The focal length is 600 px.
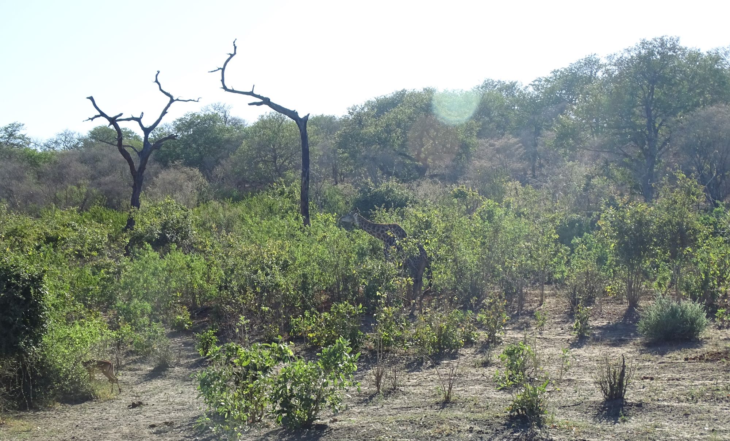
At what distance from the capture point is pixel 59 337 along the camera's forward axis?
7.37 meters

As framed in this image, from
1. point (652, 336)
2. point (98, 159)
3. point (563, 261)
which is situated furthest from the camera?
point (98, 159)

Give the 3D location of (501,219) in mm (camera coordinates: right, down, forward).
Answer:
(2873, -12, 12664)

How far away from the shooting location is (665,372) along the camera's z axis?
645 centimetres

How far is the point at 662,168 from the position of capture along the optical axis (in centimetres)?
2502

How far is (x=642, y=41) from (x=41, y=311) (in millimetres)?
26344

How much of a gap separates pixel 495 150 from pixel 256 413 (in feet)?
97.5

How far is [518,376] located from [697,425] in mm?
1444

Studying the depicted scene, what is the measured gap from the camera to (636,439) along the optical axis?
15.3 feet

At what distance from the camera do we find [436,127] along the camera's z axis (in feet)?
106

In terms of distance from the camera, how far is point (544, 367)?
7.18m

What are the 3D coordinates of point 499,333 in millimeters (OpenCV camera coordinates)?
(2030, 1710, 9094)

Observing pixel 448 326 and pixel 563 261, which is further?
pixel 563 261

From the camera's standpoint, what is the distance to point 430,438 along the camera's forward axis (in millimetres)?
5062

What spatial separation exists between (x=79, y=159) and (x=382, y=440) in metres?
32.4

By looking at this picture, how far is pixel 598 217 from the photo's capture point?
19688 millimetres

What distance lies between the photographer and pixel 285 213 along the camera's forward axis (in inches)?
746

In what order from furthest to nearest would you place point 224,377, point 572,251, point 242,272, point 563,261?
point 572,251
point 563,261
point 242,272
point 224,377

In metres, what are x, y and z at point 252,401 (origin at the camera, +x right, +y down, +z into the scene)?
(-1.06, 1.70, 5.67)

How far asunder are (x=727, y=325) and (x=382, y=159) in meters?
22.6

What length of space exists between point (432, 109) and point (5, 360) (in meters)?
30.8

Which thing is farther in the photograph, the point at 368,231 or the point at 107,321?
the point at 368,231

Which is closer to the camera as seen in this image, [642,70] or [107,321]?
[107,321]
